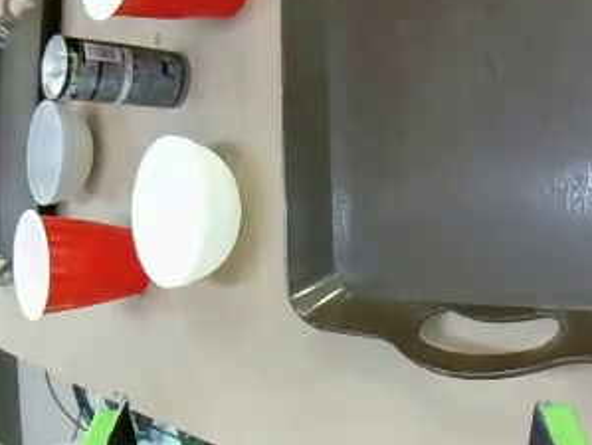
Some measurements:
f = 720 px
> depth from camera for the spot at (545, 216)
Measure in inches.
approx. 13 in
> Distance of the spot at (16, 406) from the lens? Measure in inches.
approx. 152 in
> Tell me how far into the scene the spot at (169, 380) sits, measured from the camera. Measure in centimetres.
approx. 63 cm
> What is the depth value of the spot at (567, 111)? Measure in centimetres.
approx. 32 cm
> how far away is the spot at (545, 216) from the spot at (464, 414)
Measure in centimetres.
approx. 12 cm
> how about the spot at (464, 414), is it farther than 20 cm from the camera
yes
